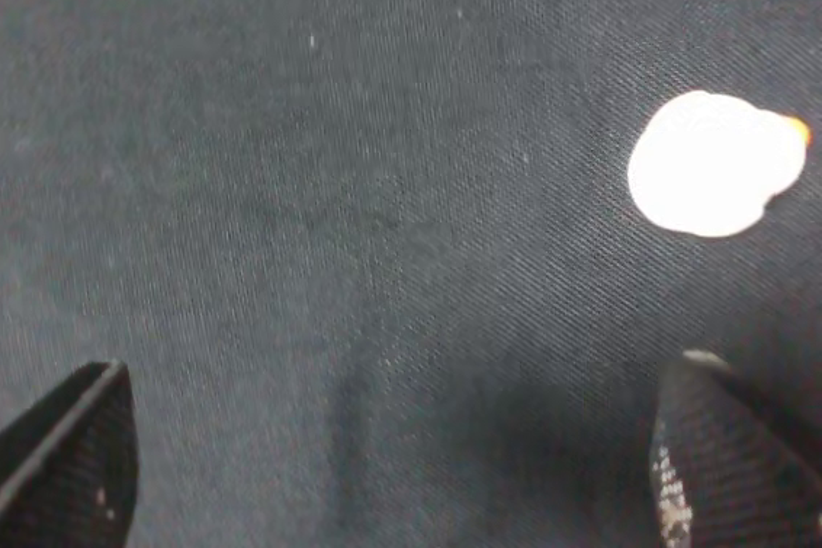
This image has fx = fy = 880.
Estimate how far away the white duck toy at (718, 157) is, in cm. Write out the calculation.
Actual span ≈ 4.4 cm
Endpoints: (692, 233), (738, 100)
Apparent span = √((738 - 692)² + (233 - 100)²) = 141 px
Depth = focal length · actual span / apparent span = 880 · 4.4 / 141 = 27.5 cm
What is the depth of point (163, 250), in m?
0.30
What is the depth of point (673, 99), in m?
0.29
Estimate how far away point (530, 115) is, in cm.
30.5
